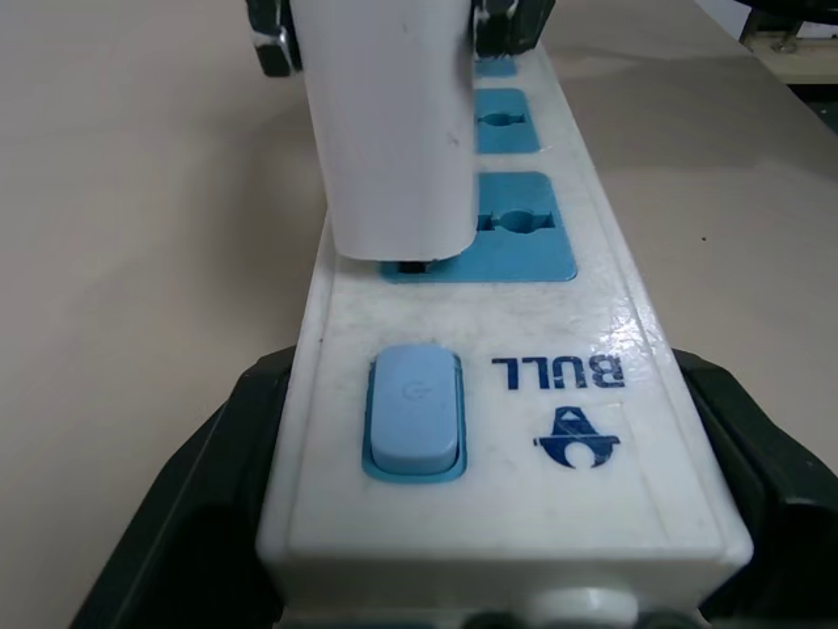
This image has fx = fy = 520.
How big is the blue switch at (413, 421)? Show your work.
Actual size ≈ 1.8 cm
Opposite edges: (413, 345), (413, 481)
Apparent size = 481 − 345 = 136 px
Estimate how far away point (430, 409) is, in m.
0.06
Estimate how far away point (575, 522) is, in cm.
5.8
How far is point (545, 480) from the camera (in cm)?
6.1
